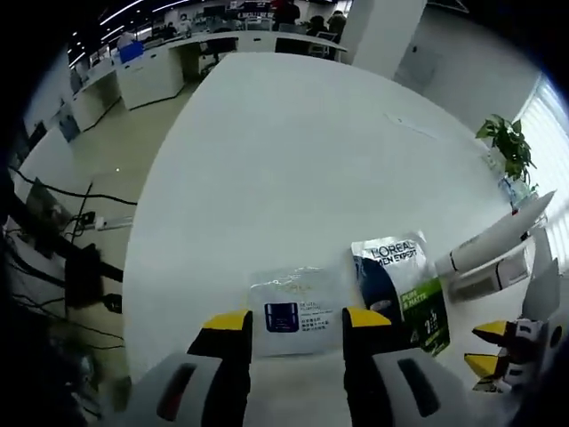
How far is the point at (222, 124) from where the picture was taken, in m? -> Maybe 0.233 m.
How long would a straight line from the point at (254, 361) to the point at (222, 124) be, in m? -> Somewhere around 0.288 m.
Where along the depth axis is the point at (172, 333), counting from the camera, in m? -> 0.110 m or so.
Measured from the camera, is the point at (424, 191) farther than the point at (304, 329)? (yes/no) -> yes
Estimate depth: the point at (445, 270). (in m) -> Approximately 0.164 m.
What's the straight distance from the point at (304, 329) over to the point at (172, 333), in m? -> Approximately 0.109 m.
how far away is the point at (241, 294) from the camera in this shot
(in m) -> I'd say 0.137 m.
Not the pixel distance, the real one: how far is the point at (424, 191) from the point at (241, 294), in m? -> Approximately 0.292 m.
